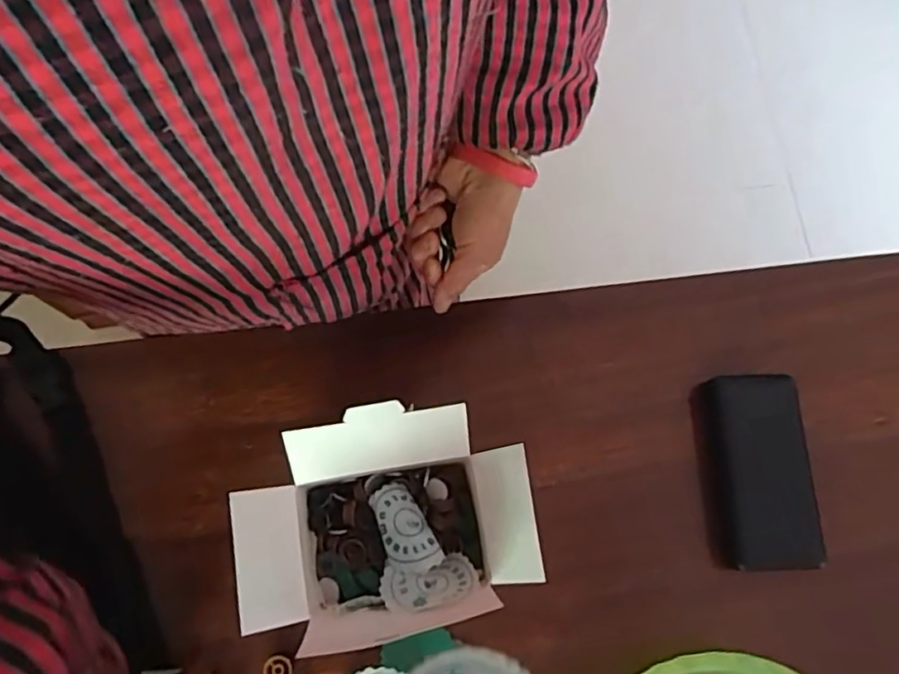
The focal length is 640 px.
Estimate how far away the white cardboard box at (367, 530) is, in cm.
47.7
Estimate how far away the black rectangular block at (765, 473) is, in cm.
53.2
